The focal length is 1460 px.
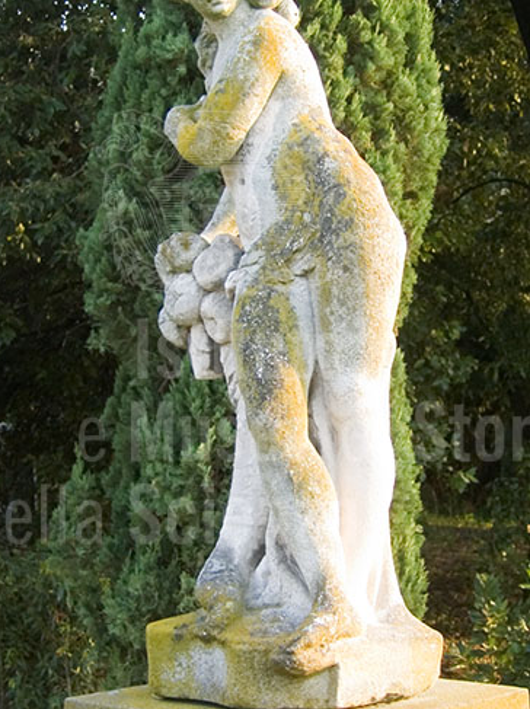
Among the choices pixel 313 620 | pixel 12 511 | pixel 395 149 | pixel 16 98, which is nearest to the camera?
pixel 313 620

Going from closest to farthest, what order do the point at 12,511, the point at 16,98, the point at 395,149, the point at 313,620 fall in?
the point at 313,620, the point at 395,149, the point at 16,98, the point at 12,511

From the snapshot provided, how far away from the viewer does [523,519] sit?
399 inches

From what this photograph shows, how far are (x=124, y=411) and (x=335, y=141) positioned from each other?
11.0ft

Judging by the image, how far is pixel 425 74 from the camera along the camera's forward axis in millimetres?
6642

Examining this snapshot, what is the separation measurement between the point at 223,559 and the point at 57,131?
5.04 meters

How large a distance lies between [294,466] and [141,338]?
3.37 m

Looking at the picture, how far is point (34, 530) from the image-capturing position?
10.2 meters

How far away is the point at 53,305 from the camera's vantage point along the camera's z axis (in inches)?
357

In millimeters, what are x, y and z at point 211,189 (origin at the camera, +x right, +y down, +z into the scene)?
(-238, -737, 6509)

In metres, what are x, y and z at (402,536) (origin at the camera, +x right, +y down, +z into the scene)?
(0.60, 0.79, 6.33)

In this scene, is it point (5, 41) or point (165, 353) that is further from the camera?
point (5, 41)

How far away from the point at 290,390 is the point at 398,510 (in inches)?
118

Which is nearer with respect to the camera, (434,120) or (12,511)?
(434,120)

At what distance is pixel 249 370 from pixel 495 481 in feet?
24.4

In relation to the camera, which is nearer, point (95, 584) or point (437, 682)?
point (437, 682)

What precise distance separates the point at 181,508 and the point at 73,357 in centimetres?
352

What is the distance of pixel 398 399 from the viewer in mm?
6465

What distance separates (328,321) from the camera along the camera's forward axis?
3.48 m

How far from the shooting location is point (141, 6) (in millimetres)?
6869

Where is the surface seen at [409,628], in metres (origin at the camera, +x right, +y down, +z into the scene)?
(0.36, 0.67, 3.58)

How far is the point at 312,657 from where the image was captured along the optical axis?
3290 mm

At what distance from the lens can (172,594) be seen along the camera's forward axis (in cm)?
634
